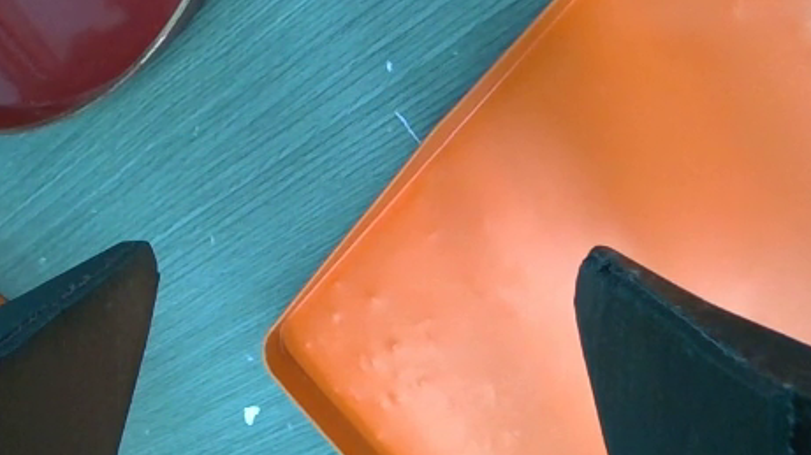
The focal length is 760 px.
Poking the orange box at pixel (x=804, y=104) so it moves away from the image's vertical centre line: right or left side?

Left

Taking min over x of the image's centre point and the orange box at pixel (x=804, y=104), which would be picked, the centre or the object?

The centre

